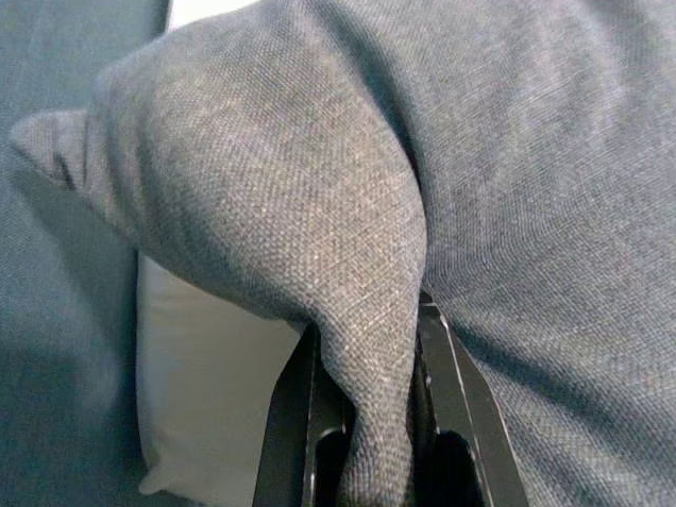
What depth would a depth sensor at the camera report for pixel 257,14, in cm?
Answer:
11.2 cm.
How much distance separates the camera from pixel 364,125, in cm?
Answer:
I'd say 9.2 cm.
What's the length of the vector from pixel 546,18 to pixel 364,125, in cm?
Answer:
I'd say 6.9 cm.
which of pixel 384,171 and pixel 546,18 does the camera see from farther away
Answer:
That's pixel 546,18.
What is the distance between pixel 542,156 and pixel 239,15, measured point to point, in cm?
Answer:
Around 8.7 cm, point to point.
